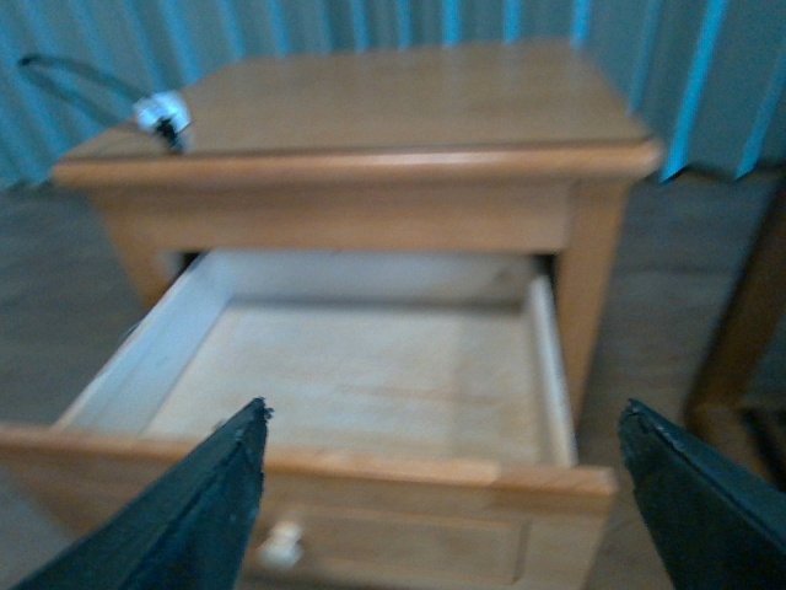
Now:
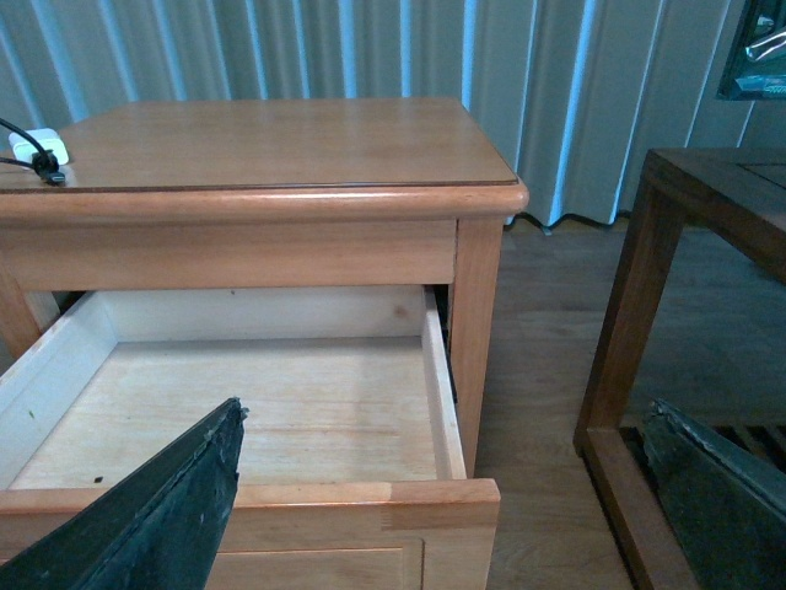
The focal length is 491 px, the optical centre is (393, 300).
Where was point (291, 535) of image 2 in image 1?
[395, 503]
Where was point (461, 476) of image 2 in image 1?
[567, 457]
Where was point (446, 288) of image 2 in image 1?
[557, 255]
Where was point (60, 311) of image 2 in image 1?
[184, 266]
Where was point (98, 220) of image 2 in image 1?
[214, 185]
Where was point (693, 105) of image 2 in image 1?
out of view
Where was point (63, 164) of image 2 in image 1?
[183, 128]
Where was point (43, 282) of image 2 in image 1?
[168, 240]
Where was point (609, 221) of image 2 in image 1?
[738, 176]
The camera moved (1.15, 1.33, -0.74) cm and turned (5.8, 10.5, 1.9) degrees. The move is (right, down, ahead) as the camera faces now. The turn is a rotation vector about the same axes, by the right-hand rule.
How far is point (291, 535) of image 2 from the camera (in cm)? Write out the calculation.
Same point in image 1: (395, 503)
Lens distortion: small
Without the rotation = (395, 503) rotated by (-5.8, -10.5, -1.9) degrees = (310, 569)
Shift in y = 569 - 535 = 34 px
Pixels from centre = 569 - 300 = 269 px
Depth = (focal length · move down - pixels from centre · move ahead) / shift = (491 · 1.33 - 269 · (-0.74)) / 34 = (653.03 - (-199.06)) / 34 = 852.09 / 34 = 25.1 cm
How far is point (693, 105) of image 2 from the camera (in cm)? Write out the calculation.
Same point in image 1: out of view, so can't triangulate
Estimated depth ≈ 142.3 cm
